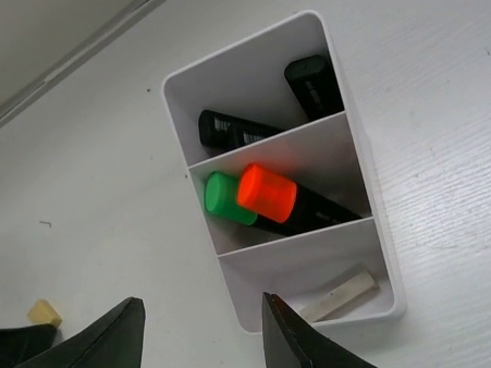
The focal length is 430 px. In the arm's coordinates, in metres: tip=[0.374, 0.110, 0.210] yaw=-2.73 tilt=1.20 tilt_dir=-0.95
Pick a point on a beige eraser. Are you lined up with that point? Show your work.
Beige eraser: pixel (43, 314)
Spot straight below the gripper: (338, 336)
Offset right in the picture ≈ -0.290 m
Offset up in the picture ≈ 0.034 m
Picture right, in the arm's axes = (cos(yaw), sin(yaw)) = (cos(-2.73), sin(-2.73)) = (-0.916, -0.400)
Picture up, in the arm's axes = (-sin(yaw), cos(yaw)) = (0.400, -0.916)
Move = offset right * picture right + offset up * picture up = -0.290 * (-0.916, -0.400) + 0.034 * (0.400, -0.916) = (0.279, 0.085) m
Target = tip + move = (0.374, 0.110) + (0.279, 0.085) = (0.653, 0.195) m
Distance to move = sqrt(0.279^2 + 0.085^2) = 0.292 m
Lined up (within 0.02 m)? 0.292 >= 0.02, so no
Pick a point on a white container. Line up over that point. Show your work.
White container: pixel (238, 82)
Spot straight below the gripper: (338, 336)
Offset right in the picture ≈ -0.016 m
Offset up in the picture ≈ 0.139 m
Picture right, in the arm's axes = (cos(yaw), sin(yaw)) = (cos(-2.73), sin(-2.73)) = (-0.916, -0.400)
Picture up, in the arm's axes = (-sin(yaw), cos(yaw)) = (0.400, -0.916)
Move = offset right * picture right + offset up * picture up = -0.016 * (-0.916, -0.400) + 0.139 * (0.400, -0.916) = (0.070, -0.121) m
Target = tip + move = (0.374, 0.110) + (0.070, -0.121) = (0.444, -0.011) m
Distance to move = sqrt(0.070^2 + (-0.121)^2) = 0.140 m
Lined up before moving (within 0.02 m)? 0.140 >= 0.02, so no
